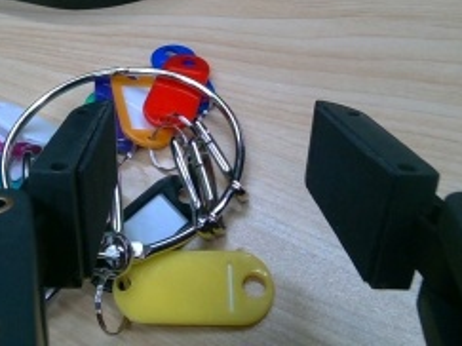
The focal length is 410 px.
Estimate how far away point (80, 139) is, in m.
0.083
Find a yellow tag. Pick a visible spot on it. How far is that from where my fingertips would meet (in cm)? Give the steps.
Where the fingertips would meet: pixel (212, 141), depth ≈ 11.2 cm
Yellow tag: pixel (192, 288), depth ≈ 12.2 cm
Forward = object depth - fingertip depth = 12.2 - 11.2 = 1.0 cm
Right of the fingertips ≈ -0.5 cm
Down from the fingertips ≈ 4.4 cm
Total distance = √(forward² + right² + down²) = √(1.0² + (-0.5)² + 4.4²) = 4.5 cm
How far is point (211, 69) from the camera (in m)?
0.194
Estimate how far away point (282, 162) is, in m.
0.154
